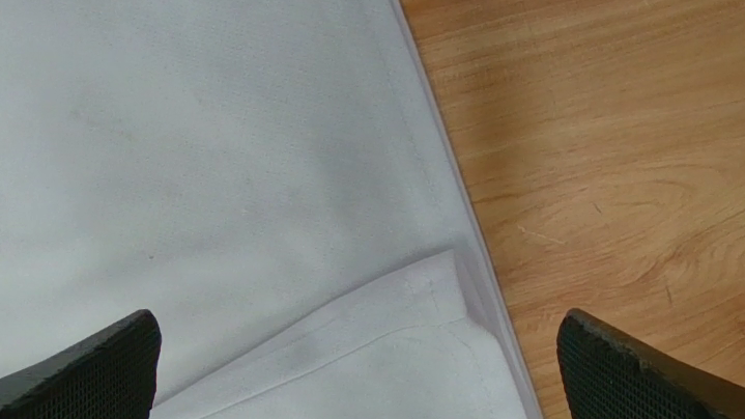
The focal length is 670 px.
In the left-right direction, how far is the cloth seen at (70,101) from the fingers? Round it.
left: 10 cm
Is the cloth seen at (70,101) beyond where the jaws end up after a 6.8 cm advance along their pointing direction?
yep
